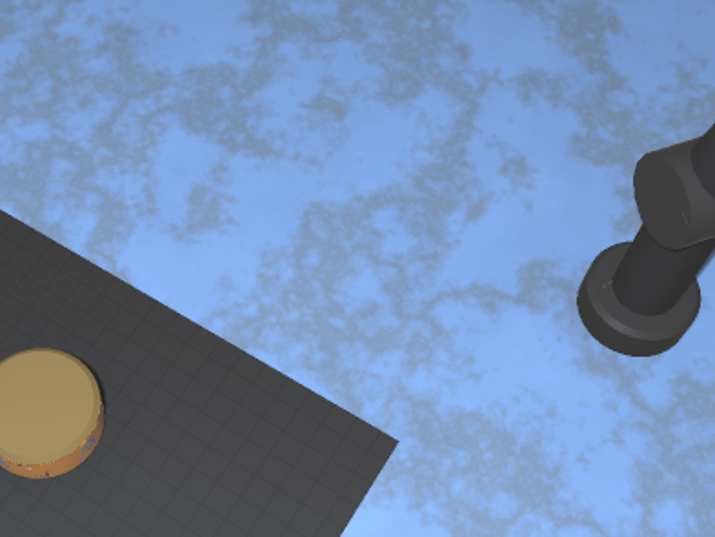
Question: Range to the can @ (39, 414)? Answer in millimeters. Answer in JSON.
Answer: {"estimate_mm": 777}

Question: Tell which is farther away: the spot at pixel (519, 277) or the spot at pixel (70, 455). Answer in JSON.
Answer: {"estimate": "spot at pixel (519, 277)"}

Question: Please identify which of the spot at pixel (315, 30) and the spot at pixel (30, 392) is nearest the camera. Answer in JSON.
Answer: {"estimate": "spot at pixel (30, 392)"}

